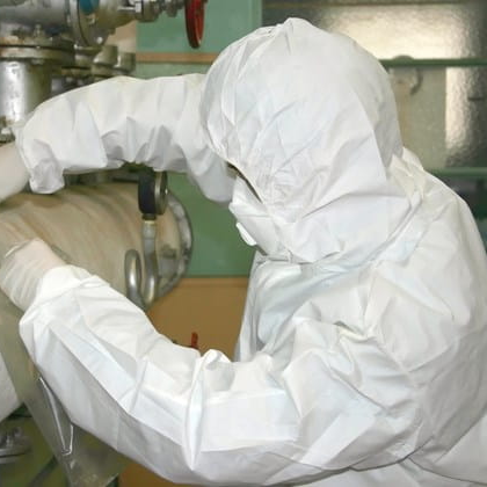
Camera distance of the white face mask (metres)? Number only.
2.06
